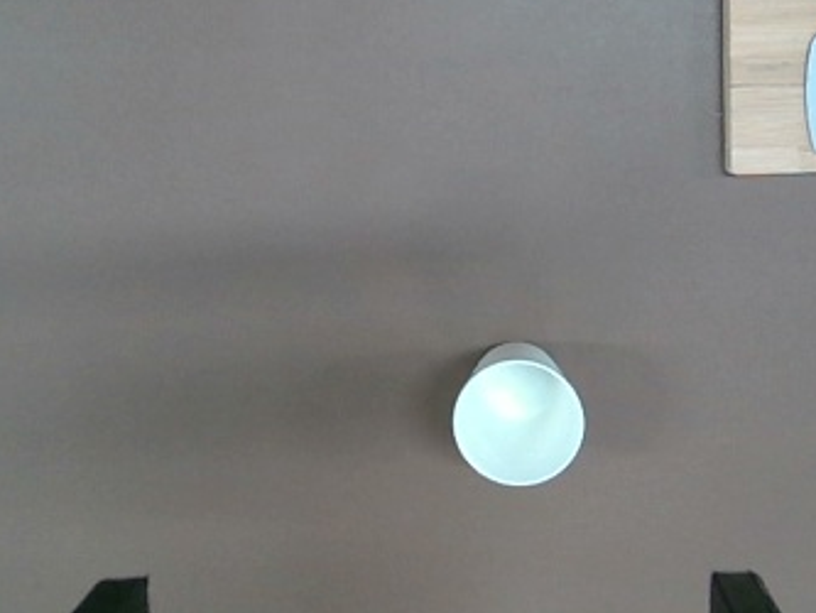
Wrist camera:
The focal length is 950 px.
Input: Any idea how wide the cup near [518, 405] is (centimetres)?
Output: 7.7cm
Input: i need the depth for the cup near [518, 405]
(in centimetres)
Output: 57.7cm
